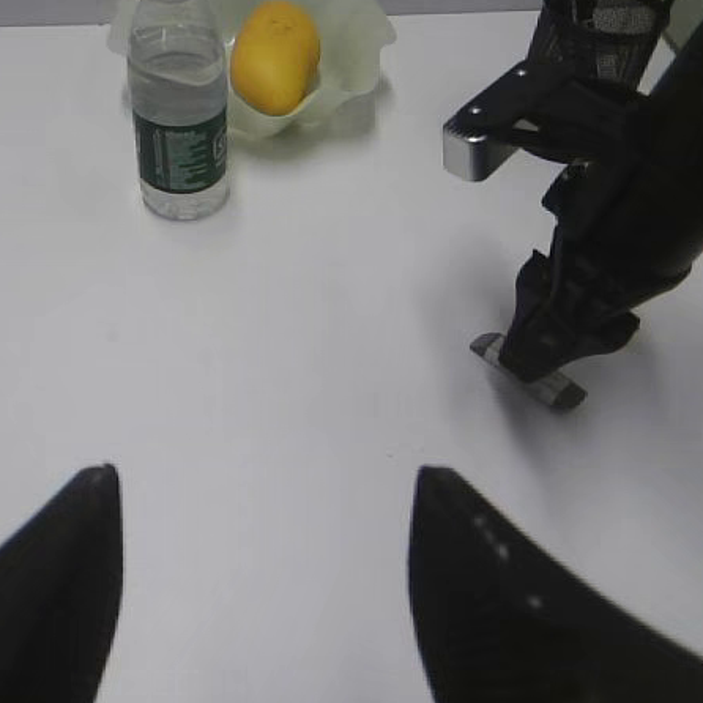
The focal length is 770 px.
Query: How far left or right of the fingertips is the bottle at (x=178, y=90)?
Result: 4.3 cm to the left
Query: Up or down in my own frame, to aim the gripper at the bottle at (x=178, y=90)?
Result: up
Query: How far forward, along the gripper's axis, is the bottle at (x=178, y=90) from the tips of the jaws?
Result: 35.5 cm
